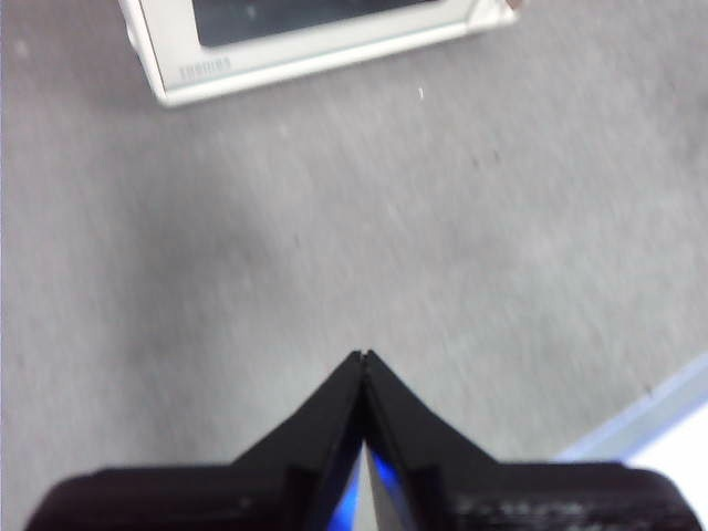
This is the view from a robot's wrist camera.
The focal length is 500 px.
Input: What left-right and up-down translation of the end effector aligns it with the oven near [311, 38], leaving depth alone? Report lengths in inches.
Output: Left 1.7in, up 4.0in.
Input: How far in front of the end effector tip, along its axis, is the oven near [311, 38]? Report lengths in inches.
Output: 14.1in.
